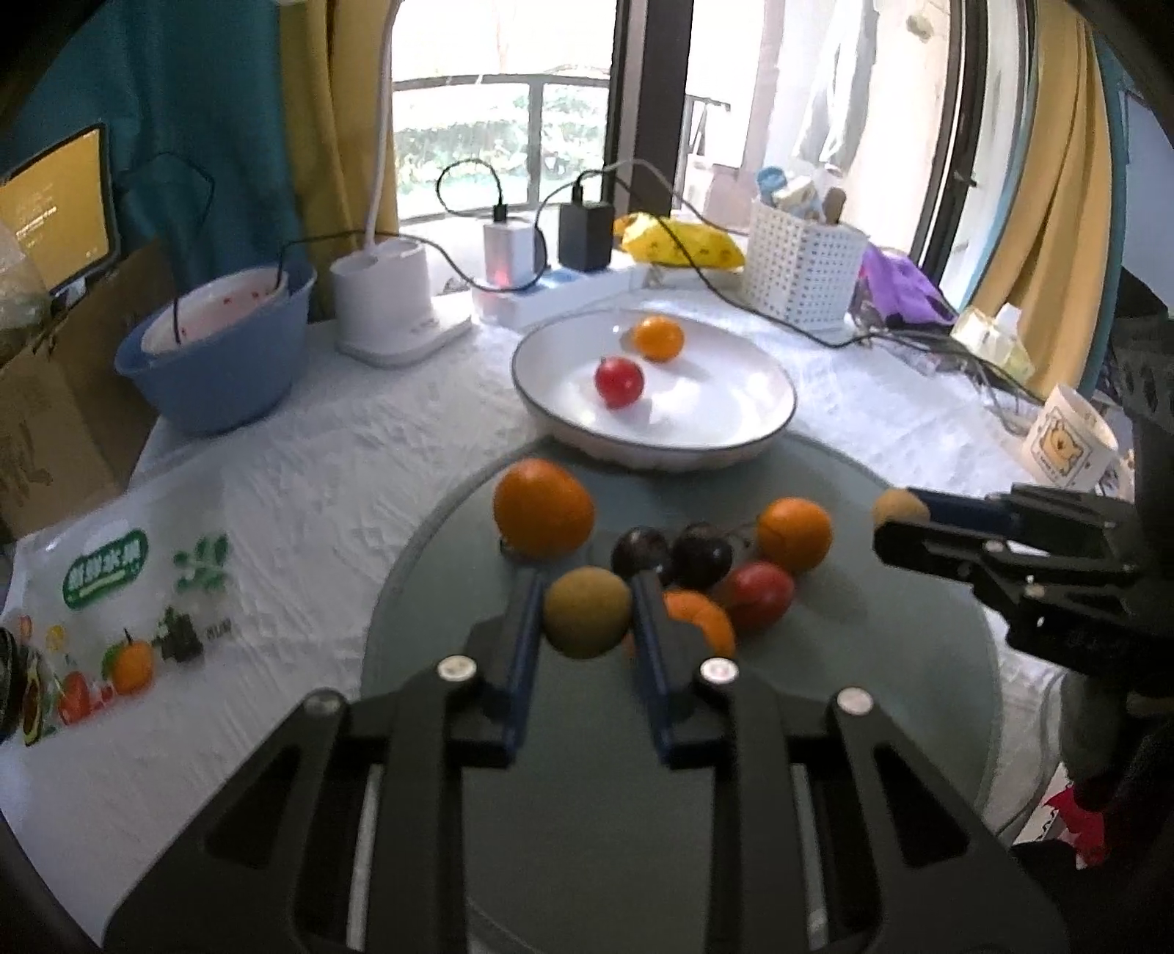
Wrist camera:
1. Suppose a depth sensor read the orange located at (544, 511) as exactly as far away as the red tomato located at (617, 376), and the reading for the red tomato located at (617, 376) was accurate. Was the reading for the orange located at (544, 511) too low or too high?
too high
2. Suppose a depth-based mist overlay is applied to the picture. Which of the red tomato located at (617, 376) or the orange located at (544, 511) would be hidden less by the mist?
the orange
